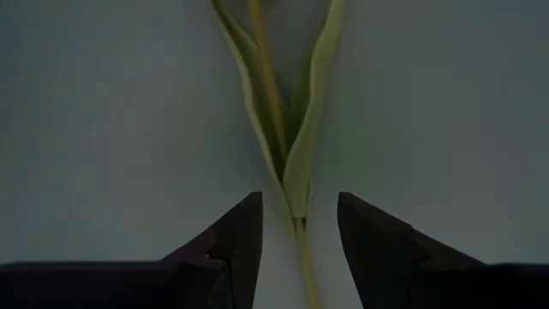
1. Shift the hand to face the stem near x=303, y=255: how much over and up or down? Give it in mm. Return JSON. Positive means right and down.
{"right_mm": 4, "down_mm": 40}
2. how far should the hand go to the side and up or down to be in front of the leaves near x=292, y=129
Give it in mm. Return JSON. Use signs: + is right and down.
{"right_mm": -3, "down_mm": -24}
3. Along the approach vector, what's the offset from the TCP to the stem near x=303, y=255? Give it in mm. Return JSON.
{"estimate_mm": 20}
4. Along the tool's pointing axis, how far past the tip is the leaves near x=292, y=129? Give it in mm. Return JSON.
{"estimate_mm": 27}
